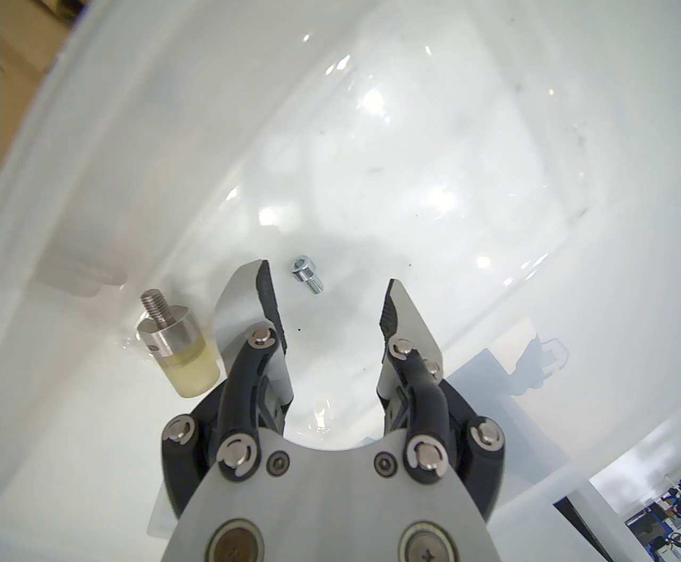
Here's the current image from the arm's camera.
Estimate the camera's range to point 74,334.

About 0.132 m.

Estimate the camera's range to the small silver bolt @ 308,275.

About 0.136 m.

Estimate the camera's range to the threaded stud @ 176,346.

About 0.124 m.

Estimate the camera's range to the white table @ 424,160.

About 0.125 m.

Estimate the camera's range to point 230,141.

About 0.107 m.

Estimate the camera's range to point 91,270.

About 0.119 m.

